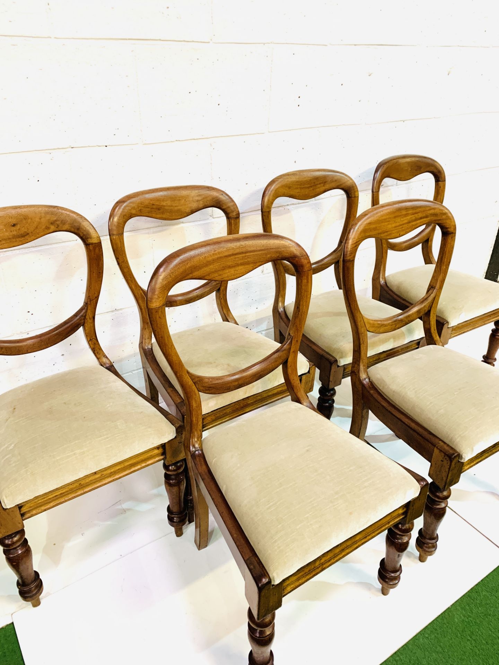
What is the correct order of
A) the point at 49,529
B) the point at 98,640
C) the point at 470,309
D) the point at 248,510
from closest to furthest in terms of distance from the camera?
1. the point at 248,510
2. the point at 98,640
3. the point at 49,529
4. the point at 470,309

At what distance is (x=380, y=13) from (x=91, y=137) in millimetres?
1139

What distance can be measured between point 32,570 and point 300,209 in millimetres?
1483

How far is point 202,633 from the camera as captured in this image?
121 centimetres

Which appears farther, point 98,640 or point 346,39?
point 346,39

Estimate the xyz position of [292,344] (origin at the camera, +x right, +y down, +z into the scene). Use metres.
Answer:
(0.11, 0.03, 1.23)

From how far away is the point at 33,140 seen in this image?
1.27m

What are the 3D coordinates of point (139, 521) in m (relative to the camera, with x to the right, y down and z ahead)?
(-0.36, 0.61, 1.52)

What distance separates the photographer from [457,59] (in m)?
1.99

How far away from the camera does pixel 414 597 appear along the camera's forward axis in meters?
1.30

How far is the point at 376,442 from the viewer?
1.81 meters

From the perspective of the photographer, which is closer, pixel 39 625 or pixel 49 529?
pixel 39 625

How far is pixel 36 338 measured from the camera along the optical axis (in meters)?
1.34

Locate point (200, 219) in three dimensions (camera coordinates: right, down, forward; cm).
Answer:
(-17, -40, 164)

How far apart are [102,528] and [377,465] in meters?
0.92

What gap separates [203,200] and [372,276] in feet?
2.74

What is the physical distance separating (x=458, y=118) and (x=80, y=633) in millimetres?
2421

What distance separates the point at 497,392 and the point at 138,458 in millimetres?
986

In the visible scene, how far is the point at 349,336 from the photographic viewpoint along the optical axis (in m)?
1.56

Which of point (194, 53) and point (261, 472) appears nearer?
point (261, 472)

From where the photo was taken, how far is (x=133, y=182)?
1462 mm

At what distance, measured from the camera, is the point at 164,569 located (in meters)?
1.37

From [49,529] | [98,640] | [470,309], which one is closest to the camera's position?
[98,640]
